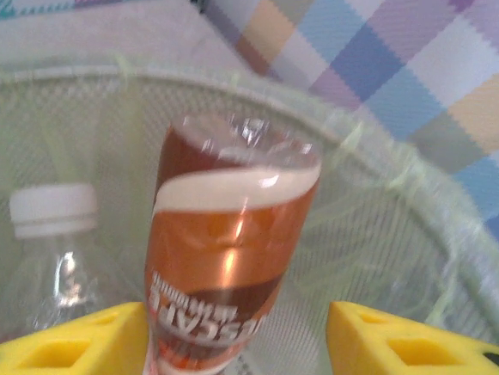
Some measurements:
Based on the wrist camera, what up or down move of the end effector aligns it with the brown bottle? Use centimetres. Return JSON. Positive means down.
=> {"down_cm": -3.3}
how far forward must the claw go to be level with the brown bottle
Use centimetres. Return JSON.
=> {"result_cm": 2.2}
